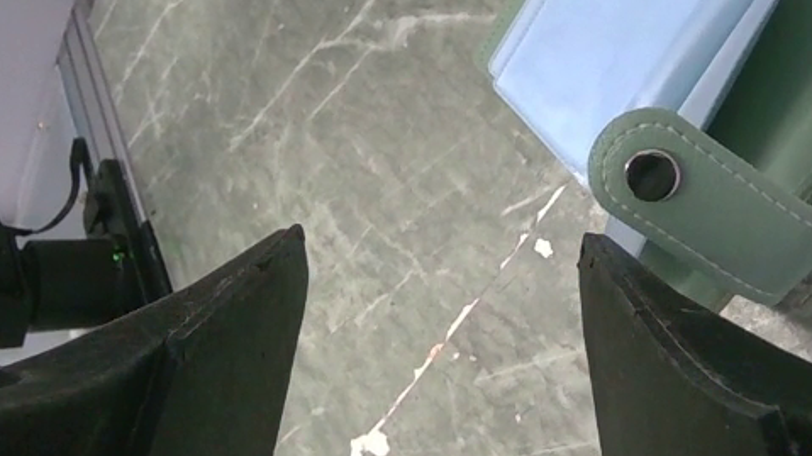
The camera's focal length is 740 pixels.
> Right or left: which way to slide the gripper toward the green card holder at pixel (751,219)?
Right.
